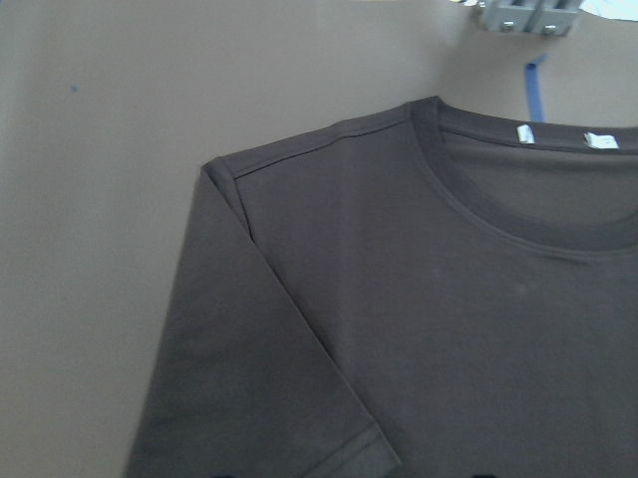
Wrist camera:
What's the distance to pixel (91, 408) from the camera position?
1. 8.2 cm
2. 4.8 cm
3. 23.6 cm
4. 13.9 cm
Answer: 3.
Please identify which of pixel (616, 146) and pixel (248, 380) is nearest the camera.
1. pixel (248, 380)
2. pixel (616, 146)
Answer: 1.
Need depth of pixel (128, 286) from the camera.
1. 14.5 cm
2. 26.3 cm
Answer: 2.
Camera distance of pixel (213, 236)?
1. 27.8 cm
2. 59.3 cm
3. 126.7 cm
4. 13.0 cm
Answer: 1.
Compare the depth of pixel (435, 203) and pixel (401, 417). Which is farther?
1. pixel (435, 203)
2. pixel (401, 417)
Answer: 1.
Length of the straight line joining pixel (401, 417) and pixel (213, 236)?
1. 24.6 cm
2. 5.2 cm
3. 8.8 cm
4. 14.7 cm
Answer: 4.
